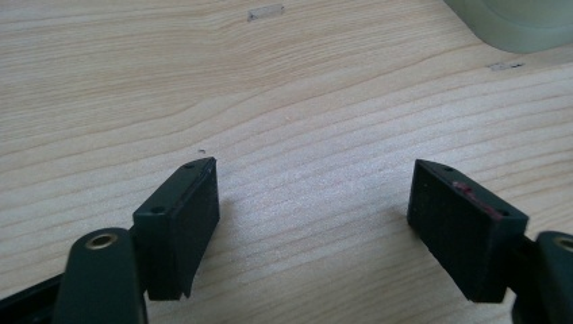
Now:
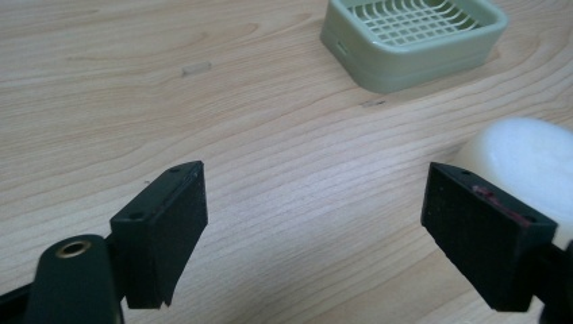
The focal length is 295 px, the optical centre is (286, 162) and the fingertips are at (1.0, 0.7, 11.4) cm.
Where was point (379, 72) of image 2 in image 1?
[524, 19]
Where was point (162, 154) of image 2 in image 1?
[223, 116]
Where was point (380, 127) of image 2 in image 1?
[520, 99]
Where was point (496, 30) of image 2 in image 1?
out of view
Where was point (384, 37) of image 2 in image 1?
out of view
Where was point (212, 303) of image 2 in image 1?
out of view
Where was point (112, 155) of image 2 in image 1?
[161, 113]
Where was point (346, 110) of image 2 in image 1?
[468, 73]
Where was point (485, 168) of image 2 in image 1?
out of view
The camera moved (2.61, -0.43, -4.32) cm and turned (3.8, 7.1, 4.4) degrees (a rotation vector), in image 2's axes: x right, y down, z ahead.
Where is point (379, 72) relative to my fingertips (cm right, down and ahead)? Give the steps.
Match in image 1: (524, 19)
Lens distortion: small
With the camera's turn undone = (524, 19) rotated by (-3.8, -7.1, -4.4) degrees = (454, 38)
Parallax in x = 454 - 379 = 75 px
Pixels from centre = 454 - 286 = 168 px
Depth = (focal length * move right - pixels from centre * move ahead) / parallax = (295 * 2.61 - 168 * (-4.32)) / 75 = (769.95 - (-725.76)) / 75 = 1495.71 / 75 = 19.9 cm
Right of the camera = (x - centre x) * depth / focal length = (379 - 286) * 19.9 / 295 = 6.3 cm
Down from the camera = (y - centre y) * depth / focal length = (72 - 162) * 19.9 / 295 = -6.1 cm
Offset = (right, down, depth) - fingertips = (6.3, -6.1, 19.9) - (1.0, 0.7, 11.4) = (5.3, -6.8, 8.5) cm
Is that point where the fingertips would close? no
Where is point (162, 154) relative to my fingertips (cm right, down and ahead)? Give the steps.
Match in image 1: (223, 116)
Lens distortion: small
With the camera's turn undone = (223, 116) rotated by (-3.8, -7.1, -4.4) degrees = (181, 141)
Parallax in x = 181 - 162 = 19 px
Pixels from centre = 181 - 286 = -105 px
Depth = (focal length * move right - pixels from centre * move ahead) / parallax = (295 * 2.61 - (-105) * (-4.32)) / 19 = (769.95 - 453.6) / 19 = 316.35 / 19 = 16.7 cm
Right of the camera = (x - centre x) * depth / focal length = (162 - 286) * 16.7 / 295 = -7.0 cm
Down from the camera = (y - centre y) * depth / focal length = (154 - 162) * 16.7 / 295 = -0.5 cm
Offset = (right, down, depth) - fingertips = (-7.0, -0.5, 16.7) - (1.0, 0.7, 11.4) = (-8.0, -1.2, 5.3) cm
Is that point where the fingertips would close? no
